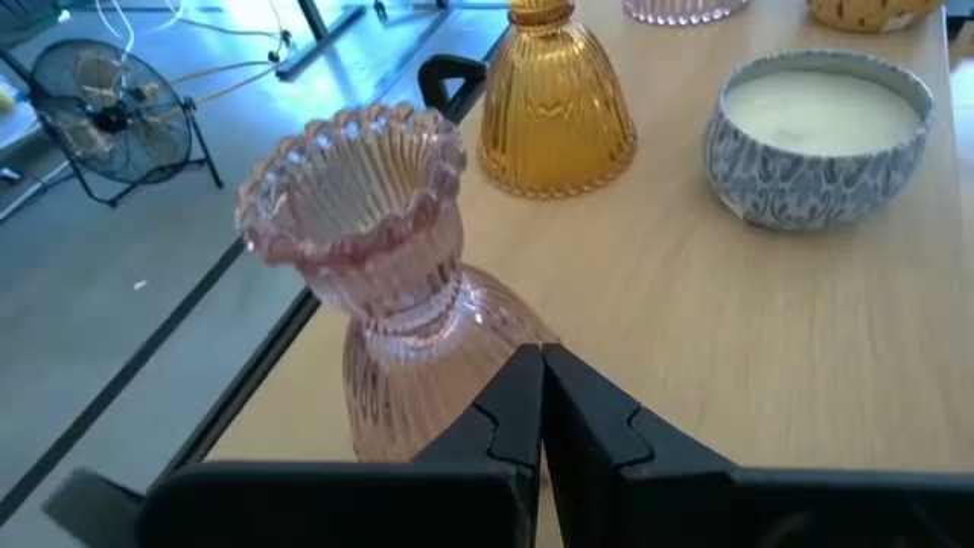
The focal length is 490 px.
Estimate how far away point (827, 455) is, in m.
0.120
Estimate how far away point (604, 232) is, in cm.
18.1
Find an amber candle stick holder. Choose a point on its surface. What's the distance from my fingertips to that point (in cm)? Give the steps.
Where the fingertips would meet: pixel (537, 365), depth ≈ 11.0 cm
Amber candle stick holder: pixel (556, 149), depth ≈ 19.2 cm
Forward = object depth - fingertip depth = 19.2 - 11.0 = 8.2 cm
Right of the fingertips ≈ 1.5 cm
Down from the fingertips ≈ -6.9 cm
Total distance = sqrt(forward^2 + right^2 + down^2) = sqrt(8.2^2 + 1.5^2 + (-6.9)^2) = 10.8 cm
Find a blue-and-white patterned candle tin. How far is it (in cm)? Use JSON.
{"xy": [824, 113], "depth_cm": 15.8}
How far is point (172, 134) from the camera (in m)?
1.988
